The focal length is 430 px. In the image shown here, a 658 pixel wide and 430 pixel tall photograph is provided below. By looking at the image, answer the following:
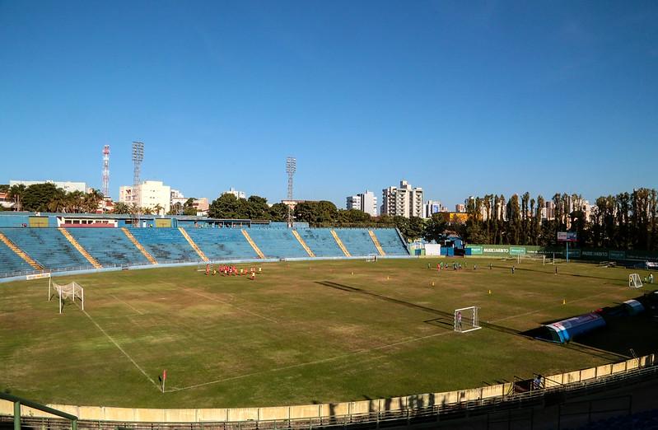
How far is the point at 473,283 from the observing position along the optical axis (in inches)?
2217

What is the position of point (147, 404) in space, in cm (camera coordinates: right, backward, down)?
(-788, -1859, 819)

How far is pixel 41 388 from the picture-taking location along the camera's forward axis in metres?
19.9

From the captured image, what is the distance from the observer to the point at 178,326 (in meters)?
31.8

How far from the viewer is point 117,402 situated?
61.3ft

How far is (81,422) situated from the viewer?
14.6m

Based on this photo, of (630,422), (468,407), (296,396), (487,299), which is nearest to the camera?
(630,422)

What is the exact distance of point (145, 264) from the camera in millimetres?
70562

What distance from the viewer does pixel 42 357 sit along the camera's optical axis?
24.2m

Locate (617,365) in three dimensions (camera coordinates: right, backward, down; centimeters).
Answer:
(1343, -2000, 700)

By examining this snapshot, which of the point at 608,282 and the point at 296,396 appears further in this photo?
the point at 608,282

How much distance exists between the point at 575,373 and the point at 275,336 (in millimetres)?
17966

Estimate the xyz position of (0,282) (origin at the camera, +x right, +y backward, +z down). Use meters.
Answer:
(-40.23, -52.56, 8.22)

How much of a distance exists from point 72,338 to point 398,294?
102 ft

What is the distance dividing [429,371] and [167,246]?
66.4 meters

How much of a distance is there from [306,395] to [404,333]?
1285cm

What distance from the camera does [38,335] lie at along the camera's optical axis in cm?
2877

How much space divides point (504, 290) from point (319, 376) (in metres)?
35.9

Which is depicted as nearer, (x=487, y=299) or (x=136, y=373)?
(x=136, y=373)

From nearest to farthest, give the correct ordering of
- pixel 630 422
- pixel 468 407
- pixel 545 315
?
pixel 630 422 → pixel 468 407 → pixel 545 315

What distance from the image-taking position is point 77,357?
24.6m

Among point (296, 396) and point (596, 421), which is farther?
point (296, 396)

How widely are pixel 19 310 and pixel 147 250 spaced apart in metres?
39.6
